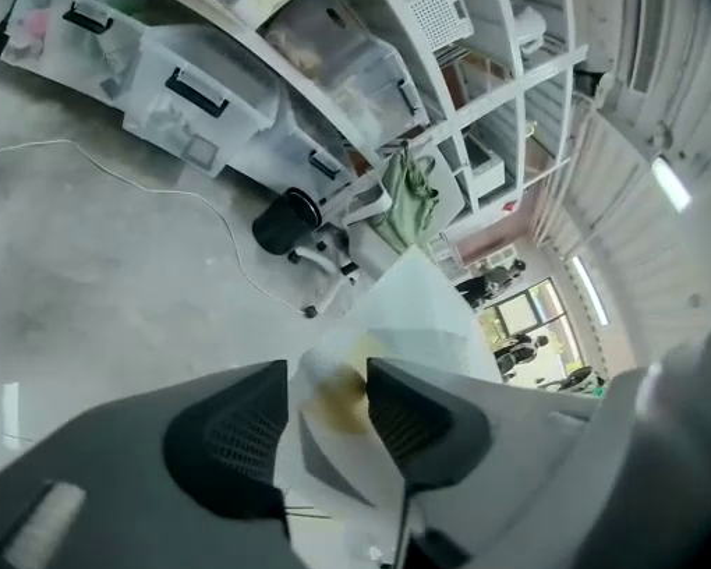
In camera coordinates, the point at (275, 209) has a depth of 79.1 cm.
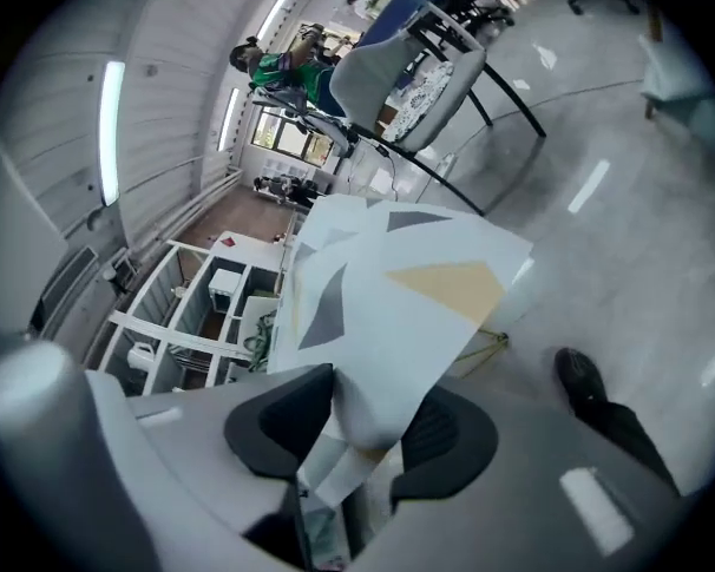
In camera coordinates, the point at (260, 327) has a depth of 120.8 cm.
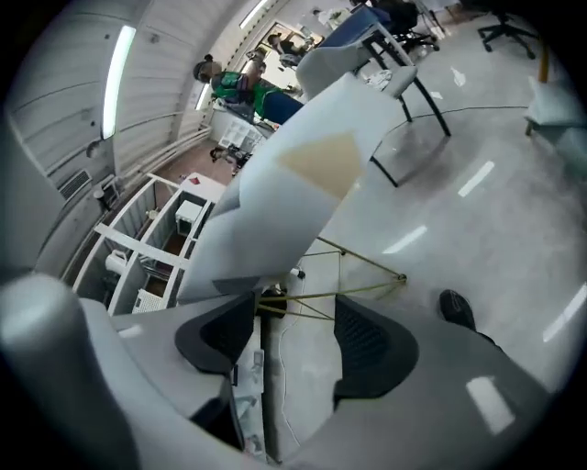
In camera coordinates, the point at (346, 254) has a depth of 83.4 cm.
